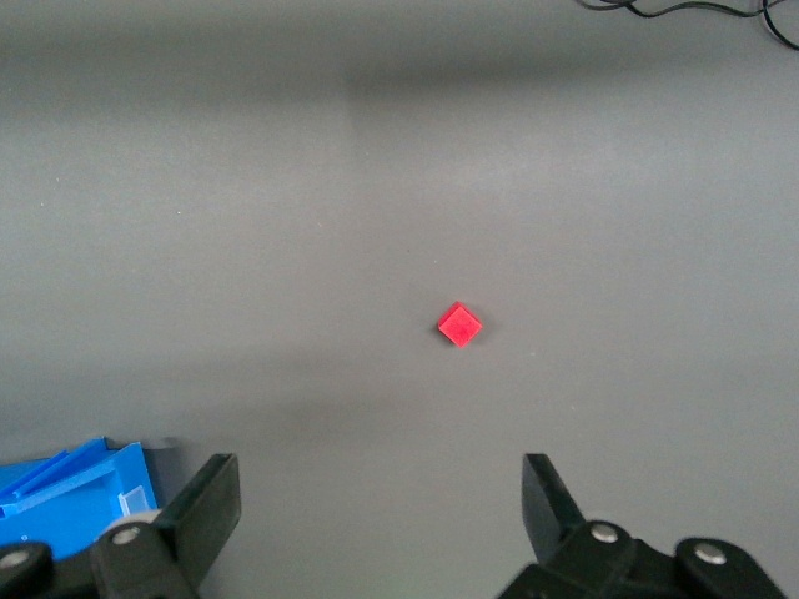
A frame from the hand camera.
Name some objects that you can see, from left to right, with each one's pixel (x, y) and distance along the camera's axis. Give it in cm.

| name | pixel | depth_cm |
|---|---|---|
| blue plastic box | [64, 501] | 60.5 |
| red cube | [458, 323] | 57.2 |

